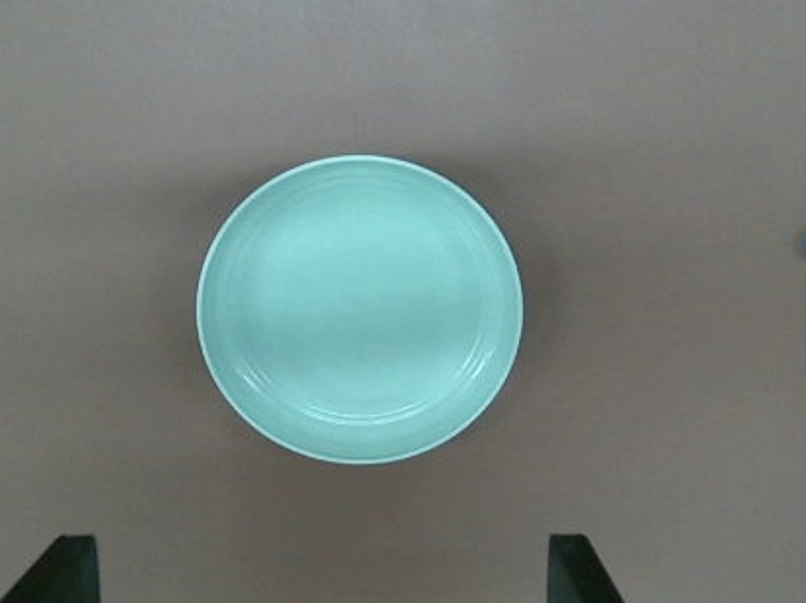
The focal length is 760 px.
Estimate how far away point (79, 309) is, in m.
0.48
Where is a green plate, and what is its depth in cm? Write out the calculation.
Position in the image: (360, 309)
Edges: (197, 309), (521, 309)
Size in pixels = 521 − 197 = 324 px
Real size ≈ 19.7 cm
Distance from the camera = focal length × real size / size in pixels = 760 × 19.7 / 324 = 46.2 cm
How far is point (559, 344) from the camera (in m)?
0.50
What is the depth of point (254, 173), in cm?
46.4
